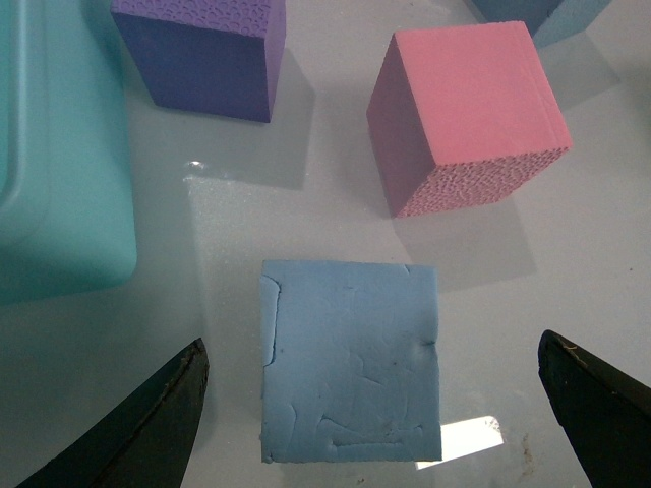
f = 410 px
Can you tell how far the spot at pixel column 392, row 344 is from the camera, in cm? Number only. -> 13.1
Compute the depth of the spot at pixel column 164, row 38 in camera coordinates. Give it in cm. Number only. -> 16.4
What's the straight distance from the spot at pixel column 405, row 131 over to the spot at pixel column 307, row 106, in cm? Number only. -> 7.7
